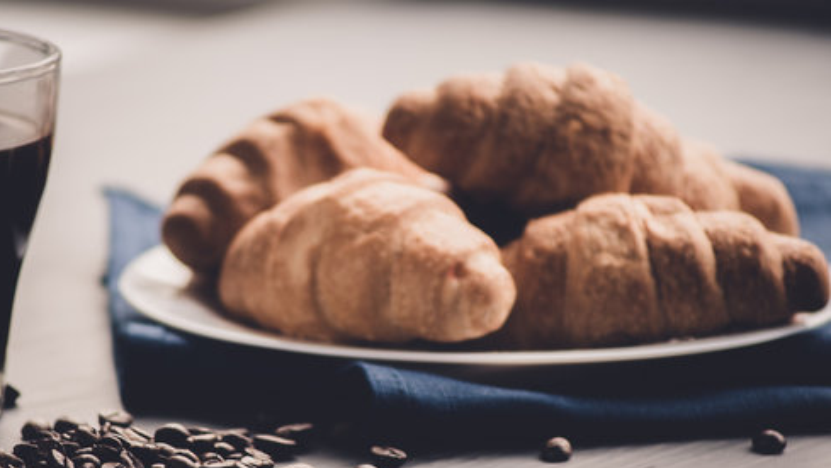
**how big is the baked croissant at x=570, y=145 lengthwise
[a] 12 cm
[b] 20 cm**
[a]

